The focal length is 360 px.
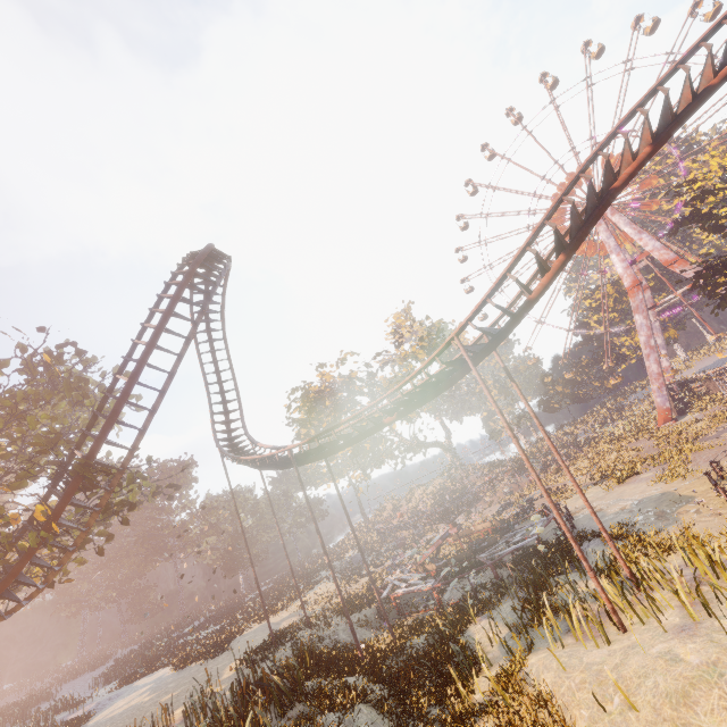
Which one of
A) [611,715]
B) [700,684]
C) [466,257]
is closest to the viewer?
[700,684]

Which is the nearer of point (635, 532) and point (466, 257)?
point (635, 532)

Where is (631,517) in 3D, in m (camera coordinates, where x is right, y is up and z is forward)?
(13.43, -7.73, 18.25)

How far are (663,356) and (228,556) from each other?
65220mm

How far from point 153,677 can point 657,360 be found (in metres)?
56.9

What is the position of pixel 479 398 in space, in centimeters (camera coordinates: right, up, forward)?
(2150, -640, 6712)

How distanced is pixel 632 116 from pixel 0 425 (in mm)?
25067

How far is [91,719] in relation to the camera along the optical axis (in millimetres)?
23266

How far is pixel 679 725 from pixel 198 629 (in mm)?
46447

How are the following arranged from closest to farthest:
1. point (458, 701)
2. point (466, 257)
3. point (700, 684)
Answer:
point (700, 684), point (458, 701), point (466, 257)

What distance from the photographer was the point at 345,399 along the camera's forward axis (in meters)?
54.4

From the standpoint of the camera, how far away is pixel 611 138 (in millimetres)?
11523

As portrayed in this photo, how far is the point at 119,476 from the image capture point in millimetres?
15836

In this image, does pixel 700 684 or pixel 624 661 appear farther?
pixel 624 661

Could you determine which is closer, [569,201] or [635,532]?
[569,201]

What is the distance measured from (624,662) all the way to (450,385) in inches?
351

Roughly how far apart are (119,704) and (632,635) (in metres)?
31.0

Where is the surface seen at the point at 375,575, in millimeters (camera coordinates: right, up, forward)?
(1037, -18413, 31594)

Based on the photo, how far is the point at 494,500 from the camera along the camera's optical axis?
47.3m

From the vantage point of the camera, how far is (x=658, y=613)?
9484 millimetres

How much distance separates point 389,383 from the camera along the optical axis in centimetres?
5203

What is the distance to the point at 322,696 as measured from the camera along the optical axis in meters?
10.6

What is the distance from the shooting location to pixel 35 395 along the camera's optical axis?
16.2m
